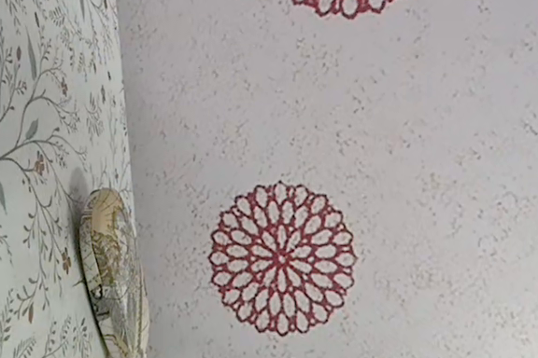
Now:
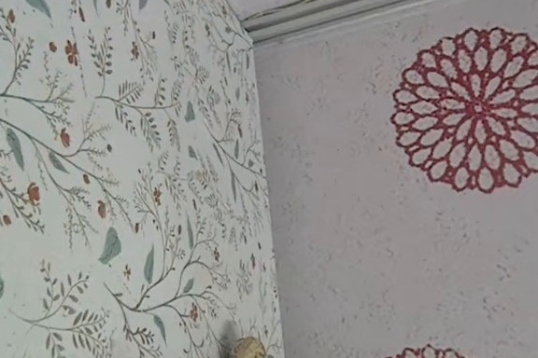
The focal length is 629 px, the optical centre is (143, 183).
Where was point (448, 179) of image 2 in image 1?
[312, 1]
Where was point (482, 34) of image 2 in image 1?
out of view
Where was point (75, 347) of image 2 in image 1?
out of view
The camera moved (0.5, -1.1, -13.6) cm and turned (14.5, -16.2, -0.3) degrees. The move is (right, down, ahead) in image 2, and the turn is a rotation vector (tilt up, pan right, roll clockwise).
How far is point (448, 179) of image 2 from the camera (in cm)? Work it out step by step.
In image 1: (312, 1)
Lens distortion: small, but non-square pixels can throw off triangulation
Estimated depth ≈ 80.9 cm
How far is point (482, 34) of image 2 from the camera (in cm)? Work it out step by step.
In image 1: out of view, so can't triangulate
Estimated depth ≈ 82.7 cm
